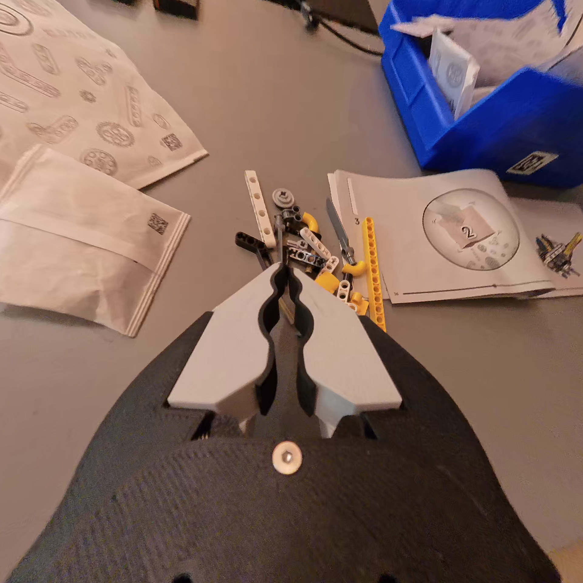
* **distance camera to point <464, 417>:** 6 cm
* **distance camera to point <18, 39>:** 15 cm
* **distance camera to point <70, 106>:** 16 cm
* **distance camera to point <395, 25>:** 27 cm
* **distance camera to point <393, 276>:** 20 cm
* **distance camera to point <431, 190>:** 24 cm
